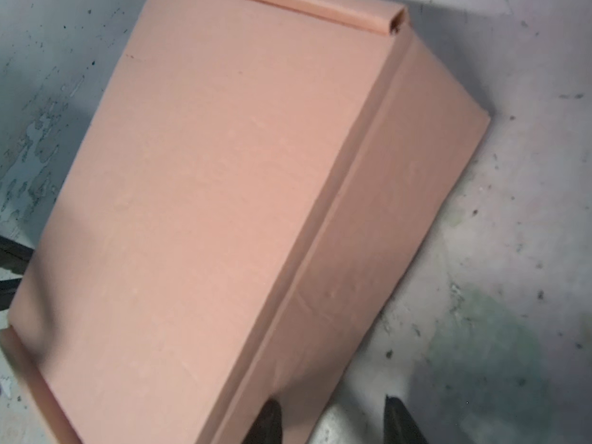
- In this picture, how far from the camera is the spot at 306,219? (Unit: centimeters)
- About 8.2 cm.
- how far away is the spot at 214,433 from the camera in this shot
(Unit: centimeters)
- Approximately 8.7 cm.
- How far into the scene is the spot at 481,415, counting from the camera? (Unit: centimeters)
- It's about 8.8 cm away.
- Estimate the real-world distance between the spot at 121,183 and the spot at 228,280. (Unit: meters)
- Close to 0.062 m.
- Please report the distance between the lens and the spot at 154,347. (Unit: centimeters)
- Estimated at 10.1 cm.
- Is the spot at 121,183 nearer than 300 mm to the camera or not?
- Yes
